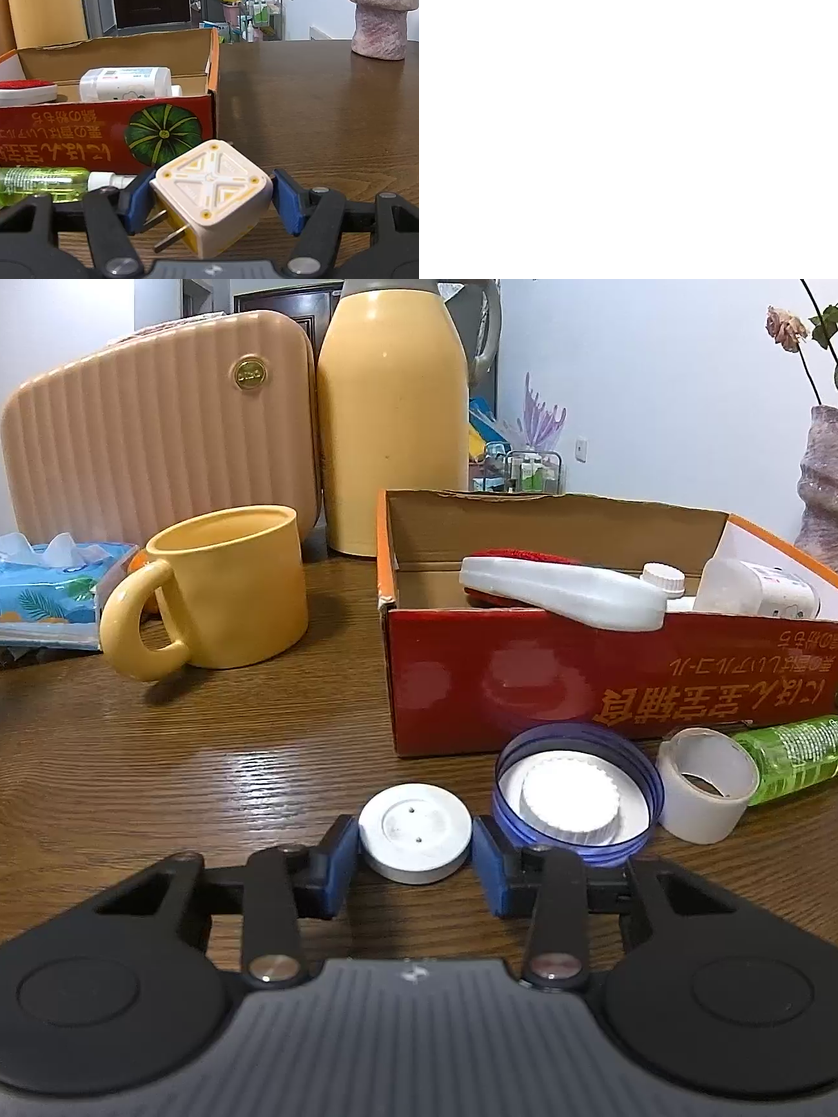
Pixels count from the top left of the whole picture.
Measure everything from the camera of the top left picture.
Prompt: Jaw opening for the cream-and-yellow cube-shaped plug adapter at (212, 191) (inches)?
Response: Roughly 1.6 inches.

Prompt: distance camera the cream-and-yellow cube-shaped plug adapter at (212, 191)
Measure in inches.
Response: Roughly 4.6 inches.

